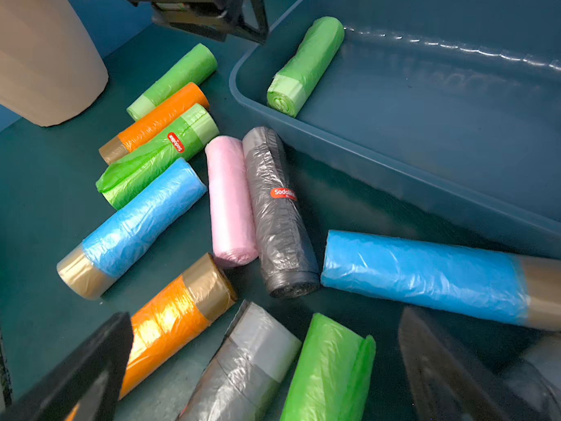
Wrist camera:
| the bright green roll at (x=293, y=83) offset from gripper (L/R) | Right: 4 cm. |
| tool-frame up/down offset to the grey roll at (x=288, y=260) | Down: 6 cm. |
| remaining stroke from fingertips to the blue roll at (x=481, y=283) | 7 cm. |
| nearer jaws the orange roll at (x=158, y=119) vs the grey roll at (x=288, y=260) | The grey roll. |
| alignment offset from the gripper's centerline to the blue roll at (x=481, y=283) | Right: 14 cm, down: 5 cm. |
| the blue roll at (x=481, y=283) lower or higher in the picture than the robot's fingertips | Higher. |
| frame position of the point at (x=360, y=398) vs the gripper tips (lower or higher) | Lower. |
